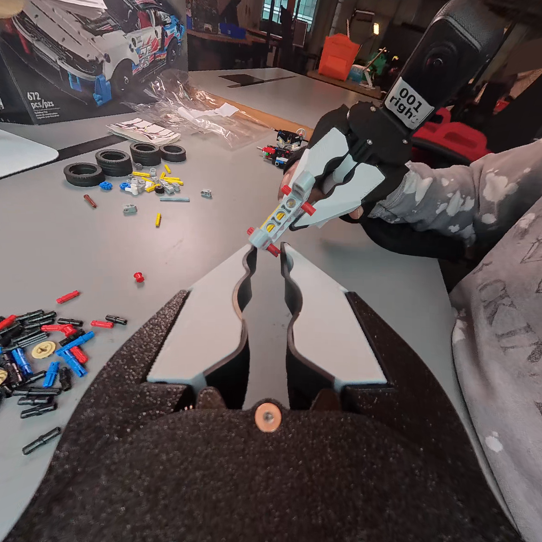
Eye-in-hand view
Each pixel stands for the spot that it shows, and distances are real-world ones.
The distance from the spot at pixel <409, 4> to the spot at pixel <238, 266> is 6703 millimetres.
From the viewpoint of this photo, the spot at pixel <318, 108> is 831 millimetres away.
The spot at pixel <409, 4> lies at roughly 4090 millimetres from the camera.
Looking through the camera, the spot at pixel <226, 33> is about 2752 millimetres away.
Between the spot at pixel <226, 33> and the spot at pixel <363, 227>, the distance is 3727 millimetres.
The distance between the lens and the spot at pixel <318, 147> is 194 millimetres.
